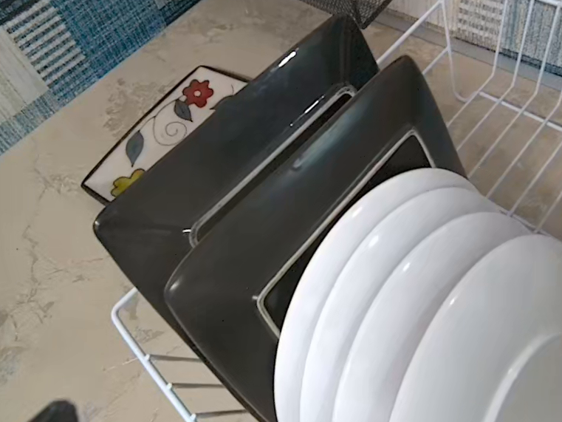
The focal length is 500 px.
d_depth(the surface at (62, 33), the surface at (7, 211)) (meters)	0.112
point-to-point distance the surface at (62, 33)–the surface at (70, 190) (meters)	0.260
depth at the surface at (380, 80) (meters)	0.293
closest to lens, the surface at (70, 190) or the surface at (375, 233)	surface at (375, 233)
